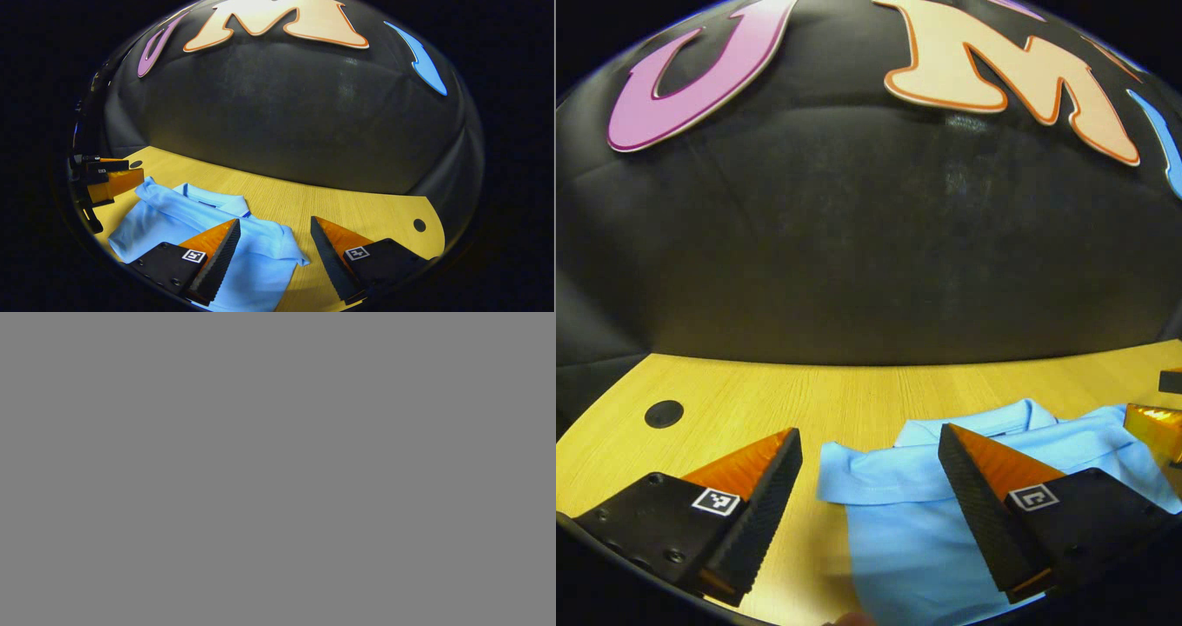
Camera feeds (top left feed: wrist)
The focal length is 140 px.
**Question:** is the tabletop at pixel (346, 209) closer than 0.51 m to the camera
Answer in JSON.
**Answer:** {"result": true}

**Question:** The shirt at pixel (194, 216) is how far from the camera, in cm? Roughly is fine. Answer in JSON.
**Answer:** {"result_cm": 19}

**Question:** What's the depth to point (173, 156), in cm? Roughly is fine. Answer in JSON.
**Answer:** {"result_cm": 39}

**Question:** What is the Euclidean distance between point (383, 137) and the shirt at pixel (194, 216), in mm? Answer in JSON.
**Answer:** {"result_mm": 411}

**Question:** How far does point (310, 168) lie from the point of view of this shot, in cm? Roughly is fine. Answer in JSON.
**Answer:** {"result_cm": 30}

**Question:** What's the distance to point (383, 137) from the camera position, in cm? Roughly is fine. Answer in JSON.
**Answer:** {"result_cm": 24}

